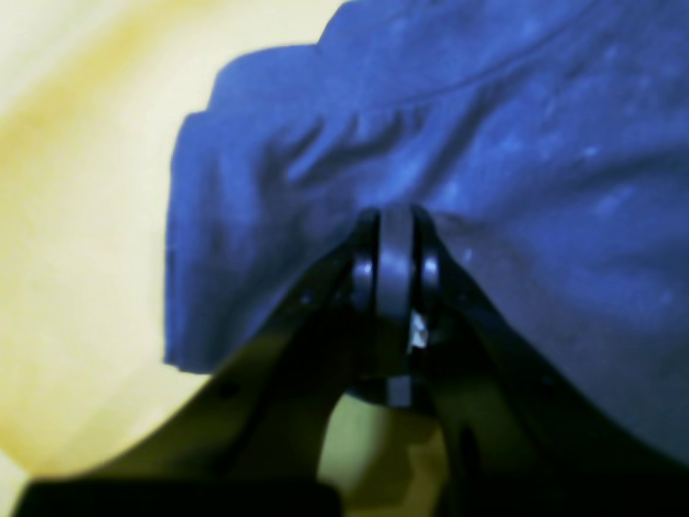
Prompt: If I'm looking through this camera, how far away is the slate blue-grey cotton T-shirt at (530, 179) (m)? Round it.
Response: 0.13 meters or so.

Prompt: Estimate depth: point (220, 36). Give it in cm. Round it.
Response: It's about 14 centimeters away.

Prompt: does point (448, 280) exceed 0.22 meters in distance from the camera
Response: nope

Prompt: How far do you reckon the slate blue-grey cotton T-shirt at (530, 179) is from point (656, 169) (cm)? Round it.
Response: Somewhere around 5 centimeters.

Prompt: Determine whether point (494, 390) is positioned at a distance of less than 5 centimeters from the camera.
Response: nope

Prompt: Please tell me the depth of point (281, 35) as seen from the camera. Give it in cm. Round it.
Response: I'd say 14 centimeters.

